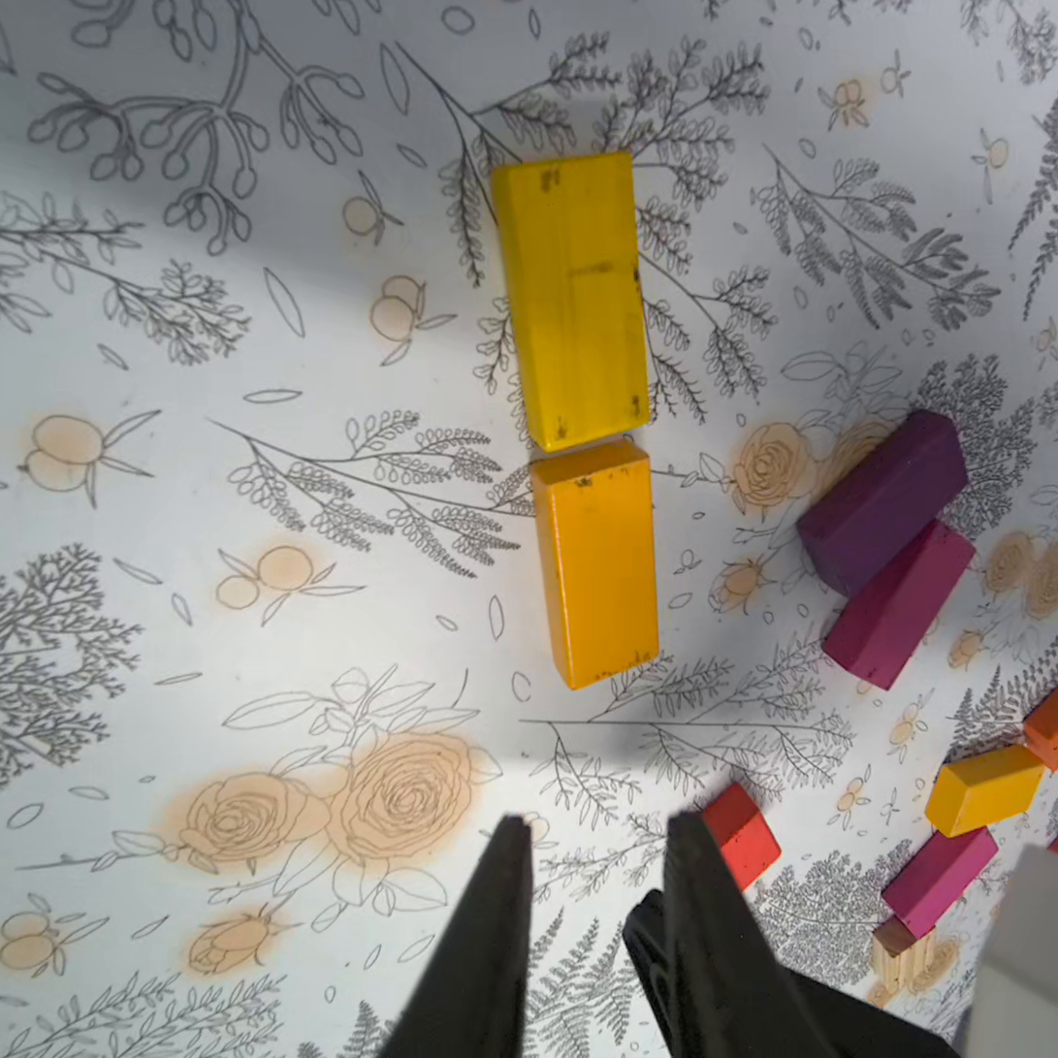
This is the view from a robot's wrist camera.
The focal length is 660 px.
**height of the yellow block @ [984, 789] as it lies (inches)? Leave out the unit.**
0.6

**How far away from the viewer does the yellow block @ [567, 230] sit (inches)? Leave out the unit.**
5.5

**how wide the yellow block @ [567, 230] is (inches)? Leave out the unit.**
1.2

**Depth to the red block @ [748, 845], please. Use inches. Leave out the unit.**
9.5

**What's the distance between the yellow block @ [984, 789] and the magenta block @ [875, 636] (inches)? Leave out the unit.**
5.5

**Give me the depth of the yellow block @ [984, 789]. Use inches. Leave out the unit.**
12.1

